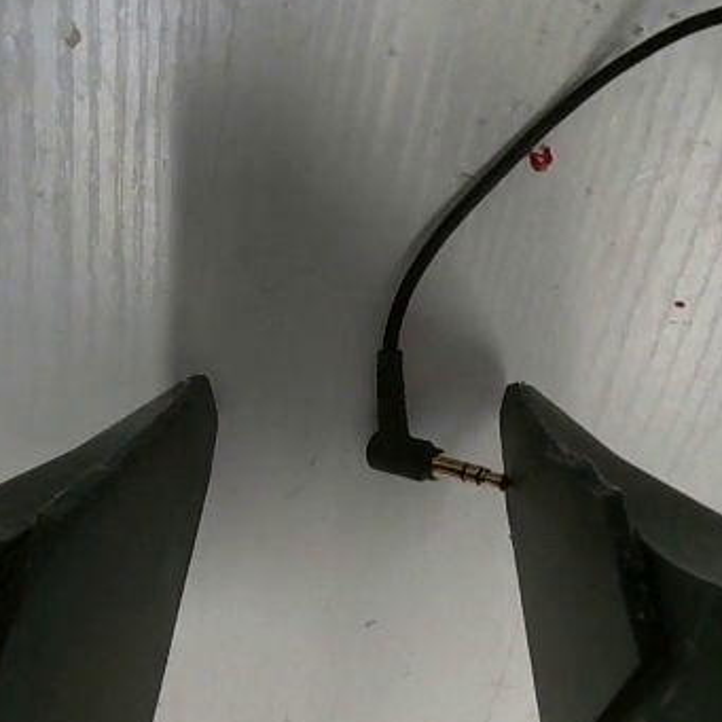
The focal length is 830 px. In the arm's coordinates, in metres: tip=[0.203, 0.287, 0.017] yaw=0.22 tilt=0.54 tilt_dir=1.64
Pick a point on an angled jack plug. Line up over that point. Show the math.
Angled jack plug: at (422, 462)
Where the gripper would land: (354, 395)
Offset right in the picture ≈ 0.012 m
Offset up in the picture ≈ -0.012 m
Picture right, in the arm's axes = (cos(yaw), sin(yaw)) = (cos(0.22), sin(0.22)) = (0.976, 0.218)
Picture up, in the arm's axes = (-sin(yaw), cos(yaw)) = (-0.218, 0.976)
Move = offset right × picture right + offset up × picture up = 0.012 × (0.976, 0.218) + (-0.012) × (-0.218, 0.976) = (0.014, -0.009) m
New position = tip + move = (0.203, 0.287) + (0.014, -0.009) = (0.217, 0.278) m
Length of the move = √(0.014² + (-0.009)²) = 0.017 m
Lined up already (within 0.02 m)? 0.017 < 0.02, so yes
